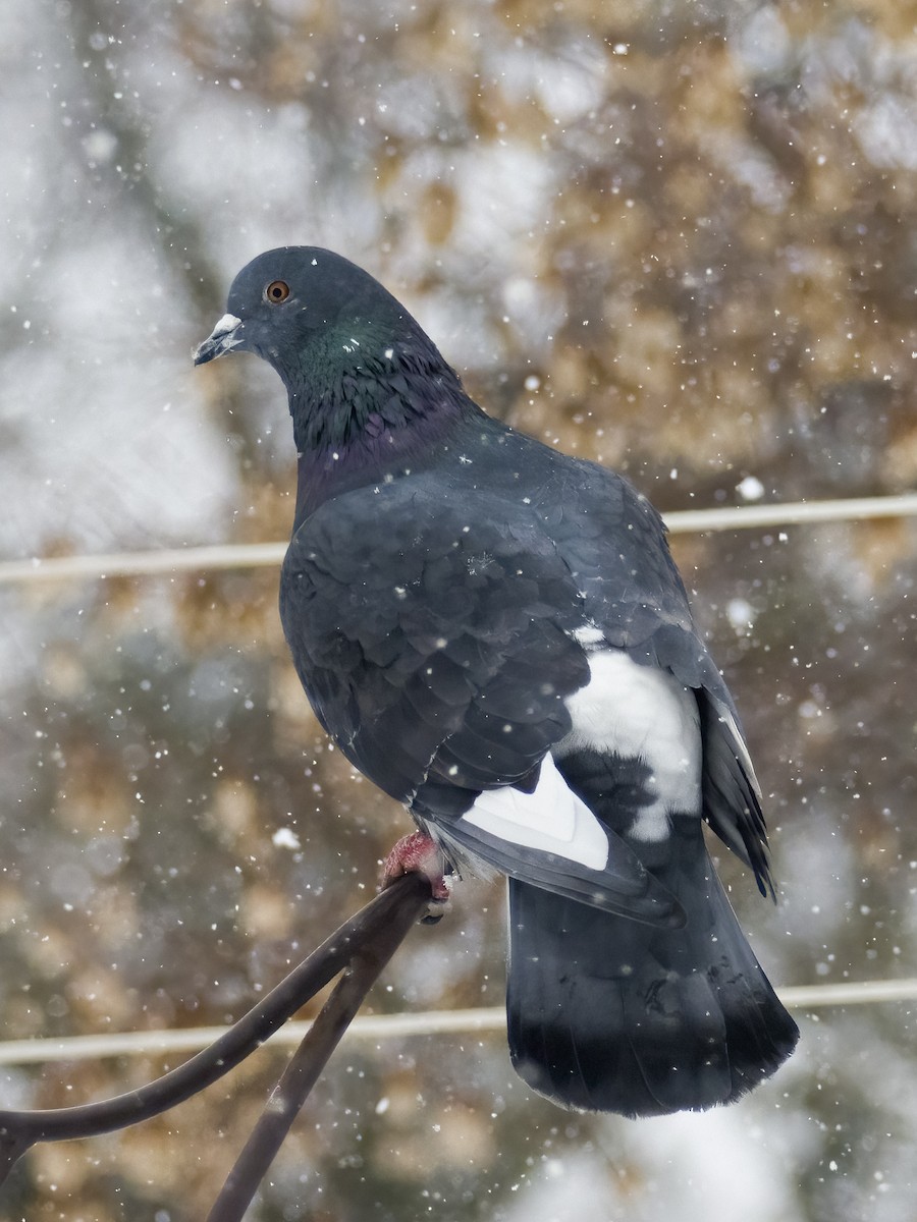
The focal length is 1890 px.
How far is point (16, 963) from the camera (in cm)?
85.5
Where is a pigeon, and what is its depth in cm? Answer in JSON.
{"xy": [519, 692], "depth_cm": 57.6}
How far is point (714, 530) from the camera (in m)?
0.835
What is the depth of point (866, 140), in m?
0.833
